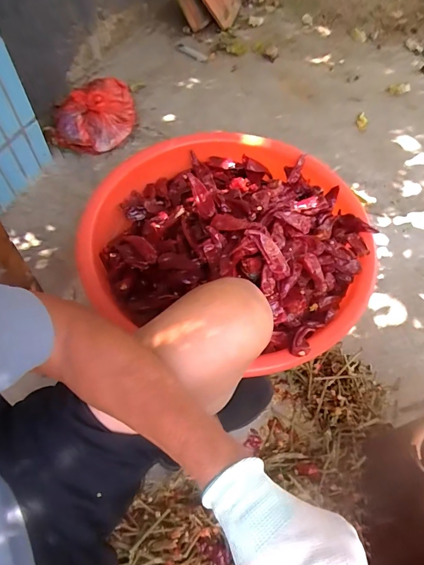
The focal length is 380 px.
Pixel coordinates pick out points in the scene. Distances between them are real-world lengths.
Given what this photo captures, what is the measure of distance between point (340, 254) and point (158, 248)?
1.087 ft

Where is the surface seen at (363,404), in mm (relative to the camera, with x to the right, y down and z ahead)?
(299, 242, 745)

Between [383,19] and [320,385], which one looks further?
[383,19]

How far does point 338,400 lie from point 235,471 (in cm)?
53.3

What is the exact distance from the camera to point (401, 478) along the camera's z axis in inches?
24.47

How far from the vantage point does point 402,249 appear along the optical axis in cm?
100.2

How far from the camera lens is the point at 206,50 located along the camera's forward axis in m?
1.300

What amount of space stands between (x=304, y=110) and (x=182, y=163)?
55.0cm

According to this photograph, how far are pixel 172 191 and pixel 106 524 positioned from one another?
2.098 ft

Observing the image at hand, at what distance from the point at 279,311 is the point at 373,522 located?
15.00 inches

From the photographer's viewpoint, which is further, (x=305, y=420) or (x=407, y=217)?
(x=407, y=217)

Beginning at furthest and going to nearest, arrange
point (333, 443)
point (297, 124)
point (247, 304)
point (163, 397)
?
point (297, 124) → point (333, 443) → point (247, 304) → point (163, 397)

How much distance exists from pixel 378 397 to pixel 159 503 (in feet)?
1.549

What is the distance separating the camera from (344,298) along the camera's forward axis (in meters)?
0.704

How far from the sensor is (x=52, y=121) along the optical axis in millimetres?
1200

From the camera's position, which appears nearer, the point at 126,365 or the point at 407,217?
the point at 126,365

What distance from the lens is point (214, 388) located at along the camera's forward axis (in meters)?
0.399

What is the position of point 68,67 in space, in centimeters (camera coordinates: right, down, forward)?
(-45.4, -68.2, 119.0)

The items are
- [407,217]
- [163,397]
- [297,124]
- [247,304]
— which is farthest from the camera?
[297,124]

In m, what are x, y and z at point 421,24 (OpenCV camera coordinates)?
(0.799, -0.983, 1.431)

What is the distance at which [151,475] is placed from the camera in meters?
0.720

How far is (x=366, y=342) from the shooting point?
87.6cm

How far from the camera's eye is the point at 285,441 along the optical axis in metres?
0.751
